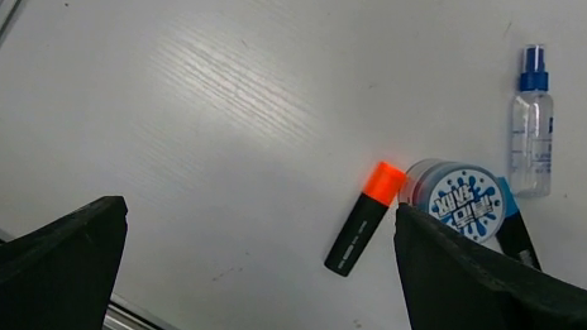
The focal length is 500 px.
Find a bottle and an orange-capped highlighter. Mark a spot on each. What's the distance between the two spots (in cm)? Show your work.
Bottle: at (528, 171), depth ~ 42.4 cm
Orange-capped highlighter: at (385, 183), depth ~ 42.9 cm
Difference across the image ~ 12.3 cm
Depth difference = 42.9 - 42.4 = 0.5 cm
Straight-line distance = sqrt(difference across the image**2 + depth difference**2) = sqrt(12.3**2 + 0.5**2) = 12.3 cm
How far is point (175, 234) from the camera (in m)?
0.436
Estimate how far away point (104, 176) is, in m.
0.430
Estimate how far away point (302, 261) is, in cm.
44.2
